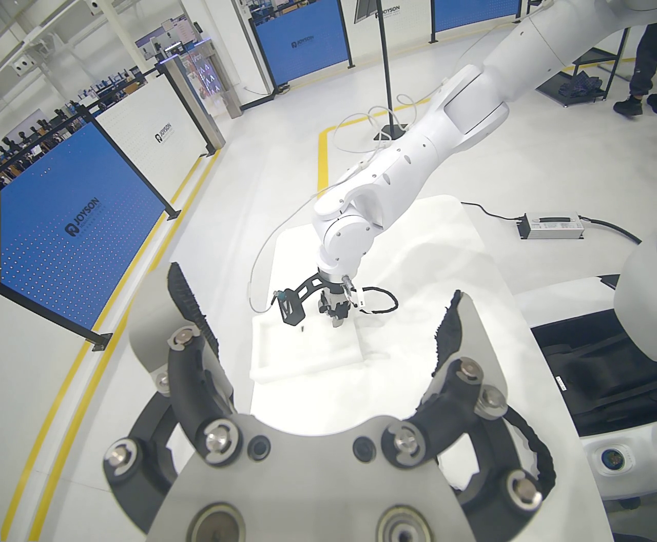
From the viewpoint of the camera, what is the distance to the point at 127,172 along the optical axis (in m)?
2.207

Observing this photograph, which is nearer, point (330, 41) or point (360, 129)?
point (360, 129)

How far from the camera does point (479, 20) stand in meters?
3.554

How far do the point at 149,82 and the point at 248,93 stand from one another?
2.208 m

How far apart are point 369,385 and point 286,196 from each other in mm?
2043

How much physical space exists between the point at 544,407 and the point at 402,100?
131.60 inches

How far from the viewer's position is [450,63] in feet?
9.962

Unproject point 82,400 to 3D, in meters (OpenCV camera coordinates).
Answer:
(-1.553, 0.834, 1.528)

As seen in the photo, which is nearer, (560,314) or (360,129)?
(560,314)

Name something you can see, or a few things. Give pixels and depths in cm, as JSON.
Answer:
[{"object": "tray", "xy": [308, 353], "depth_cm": 57.2}]

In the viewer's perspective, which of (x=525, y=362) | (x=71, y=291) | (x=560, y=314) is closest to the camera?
(x=525, y=362)

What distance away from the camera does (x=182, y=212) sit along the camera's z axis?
107.79 inches

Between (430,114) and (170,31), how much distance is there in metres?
5.458

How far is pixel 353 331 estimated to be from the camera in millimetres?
566

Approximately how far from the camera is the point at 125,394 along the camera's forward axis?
144.8 cm

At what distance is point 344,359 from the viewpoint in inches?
21.17

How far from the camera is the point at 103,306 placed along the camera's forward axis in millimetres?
1882

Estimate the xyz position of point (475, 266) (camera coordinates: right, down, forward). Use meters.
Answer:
(0.389, -0.021, 0.584)
